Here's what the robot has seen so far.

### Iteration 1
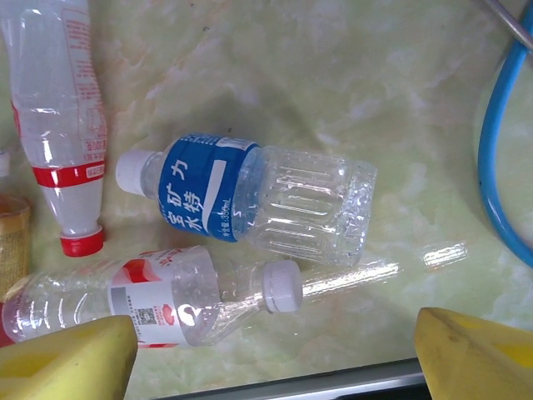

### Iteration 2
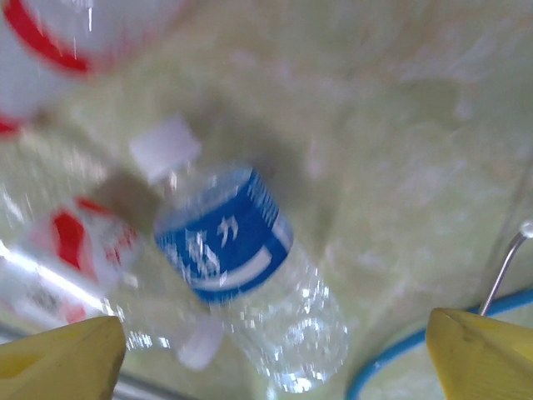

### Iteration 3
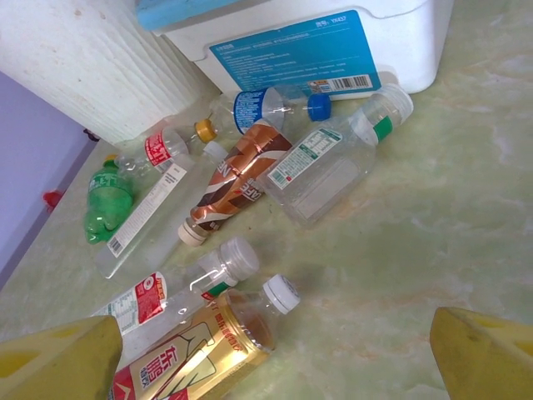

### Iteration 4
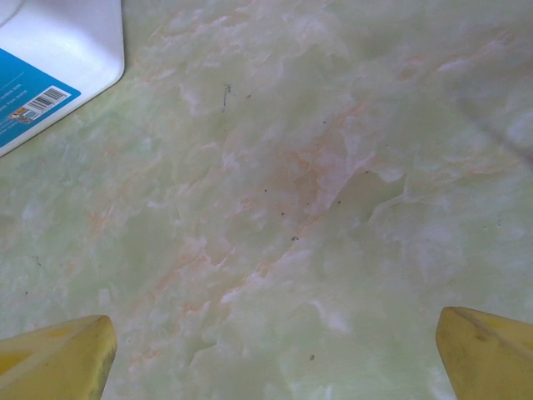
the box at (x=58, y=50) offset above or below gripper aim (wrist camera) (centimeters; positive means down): -7.4
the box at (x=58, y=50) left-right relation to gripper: left
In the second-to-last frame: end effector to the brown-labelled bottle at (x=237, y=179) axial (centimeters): 25.2
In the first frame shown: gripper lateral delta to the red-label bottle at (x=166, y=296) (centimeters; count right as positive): -6.5
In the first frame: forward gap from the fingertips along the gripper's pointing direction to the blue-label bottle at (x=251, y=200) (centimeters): 9.5
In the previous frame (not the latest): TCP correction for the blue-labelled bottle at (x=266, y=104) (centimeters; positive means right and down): -0.4, -1.5
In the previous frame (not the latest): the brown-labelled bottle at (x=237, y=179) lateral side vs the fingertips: left
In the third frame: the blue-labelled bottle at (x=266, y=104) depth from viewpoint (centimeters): 38.1
